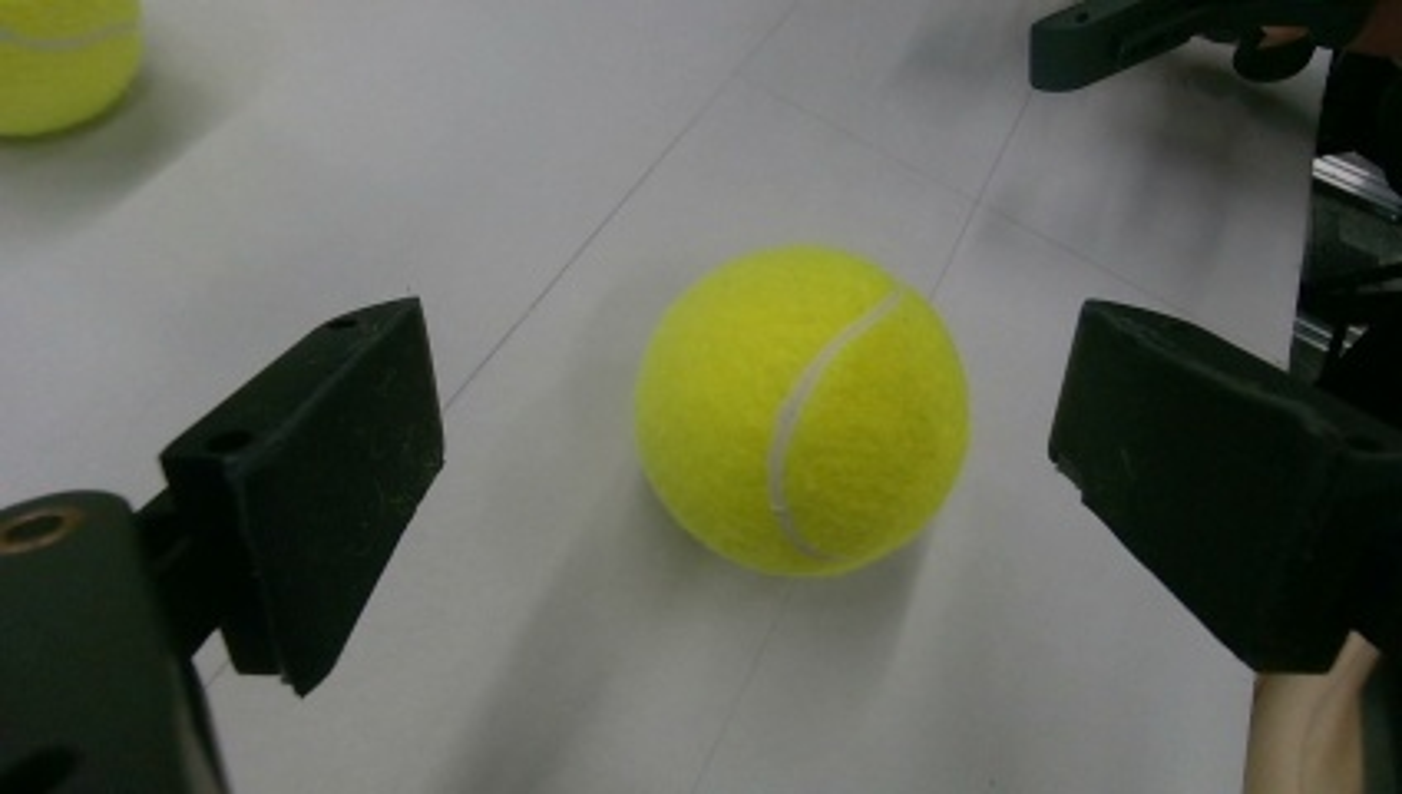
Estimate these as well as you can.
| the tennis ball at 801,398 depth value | 0.119 metres |
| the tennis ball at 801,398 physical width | 0.062 metres |
